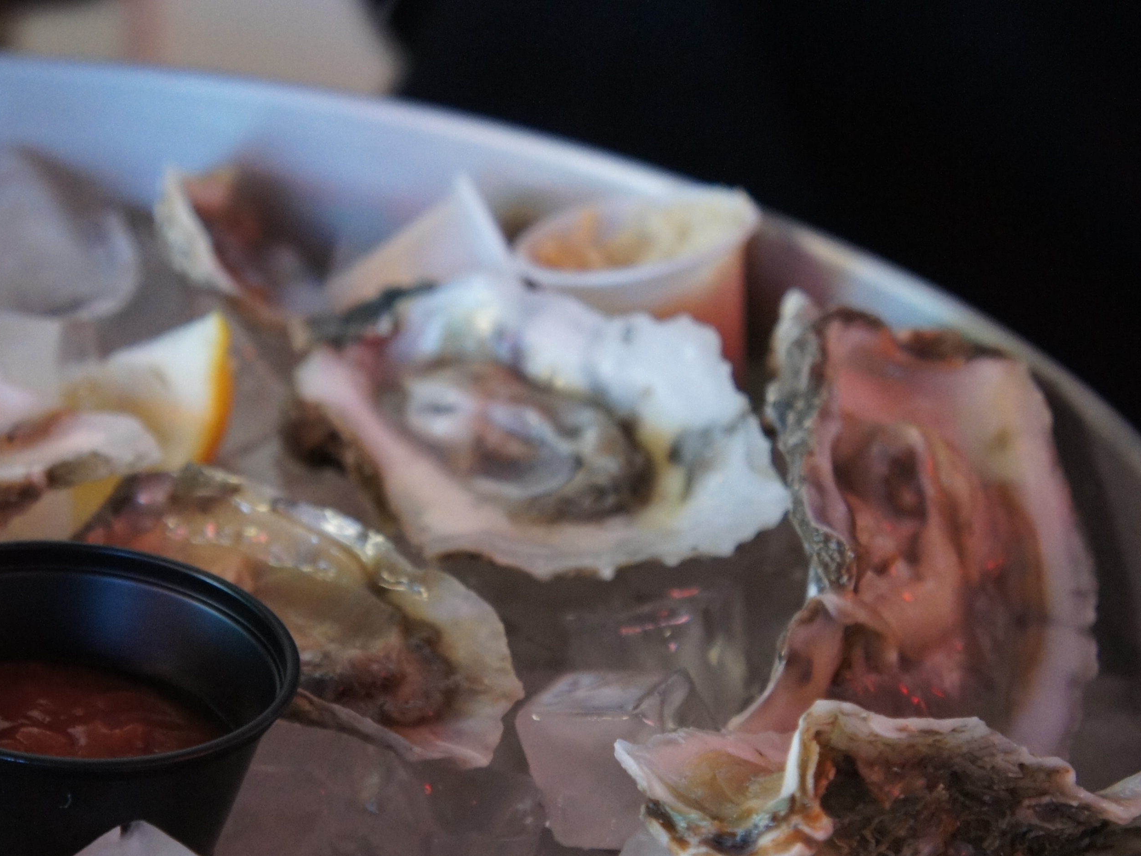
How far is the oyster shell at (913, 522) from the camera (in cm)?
56.7
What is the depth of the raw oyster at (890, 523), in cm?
56.7
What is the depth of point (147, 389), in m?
0.58
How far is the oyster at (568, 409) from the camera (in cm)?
58.8
